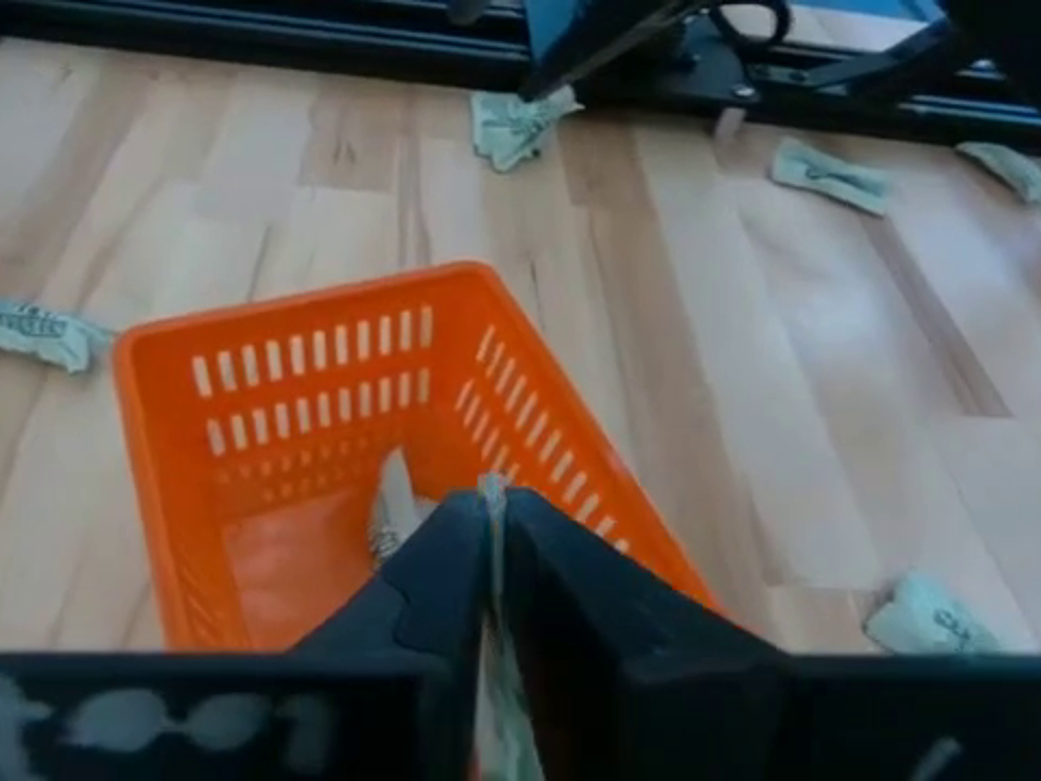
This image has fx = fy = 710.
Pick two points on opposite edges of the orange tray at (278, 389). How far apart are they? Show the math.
Physical size ≈ 11.4 cm
Opposite edges: (135, 480), (601, 431)
Apparent size = √((601 - 135)² + (480 - 431)²) = 469 px
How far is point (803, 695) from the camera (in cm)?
3.5
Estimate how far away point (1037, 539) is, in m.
0.249
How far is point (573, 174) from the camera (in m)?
0.360
